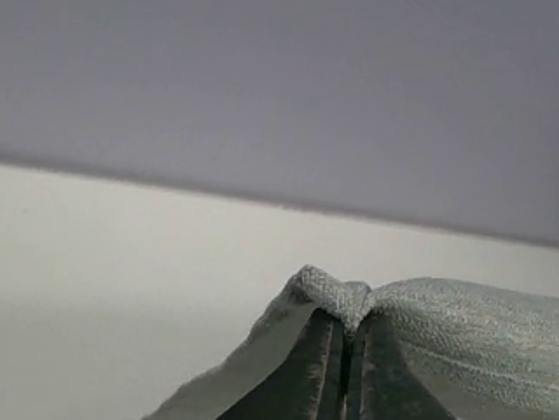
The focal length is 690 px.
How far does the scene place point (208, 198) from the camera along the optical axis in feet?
2.68

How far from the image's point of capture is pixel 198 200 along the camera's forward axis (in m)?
0.81

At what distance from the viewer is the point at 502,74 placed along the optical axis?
2.282ft

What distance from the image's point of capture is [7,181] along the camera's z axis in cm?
72.2

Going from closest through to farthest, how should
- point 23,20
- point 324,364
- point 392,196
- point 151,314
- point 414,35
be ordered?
point 324,364
point 23,20
point 414,35
point 151,314
point 392,196

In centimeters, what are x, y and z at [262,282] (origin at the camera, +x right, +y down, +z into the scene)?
(-1.7, 8.2, 78.0)

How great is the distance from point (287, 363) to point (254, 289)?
0.66 meters

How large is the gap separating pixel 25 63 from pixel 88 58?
0.05 metres

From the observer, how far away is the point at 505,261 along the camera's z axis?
3.250 ft

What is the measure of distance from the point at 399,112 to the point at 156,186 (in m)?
0.28

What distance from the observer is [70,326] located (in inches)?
25.97

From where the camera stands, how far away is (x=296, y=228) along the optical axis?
847 millimetres

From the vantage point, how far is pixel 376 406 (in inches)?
3.45

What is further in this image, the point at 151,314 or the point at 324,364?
the point at 151,314

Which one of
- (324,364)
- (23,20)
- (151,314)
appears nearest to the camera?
(324,364)

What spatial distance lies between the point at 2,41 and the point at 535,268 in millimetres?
777

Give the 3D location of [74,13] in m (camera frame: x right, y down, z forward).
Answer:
(-0.162, -0.157, 0.584)

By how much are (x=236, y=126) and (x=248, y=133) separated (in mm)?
17

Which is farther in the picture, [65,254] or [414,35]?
[65,254]

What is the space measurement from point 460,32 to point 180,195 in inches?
14.12

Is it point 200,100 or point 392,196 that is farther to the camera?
point 392,196

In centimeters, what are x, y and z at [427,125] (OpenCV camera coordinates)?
(16.5, -9.5, 75.4)

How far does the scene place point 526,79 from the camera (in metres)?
0.71
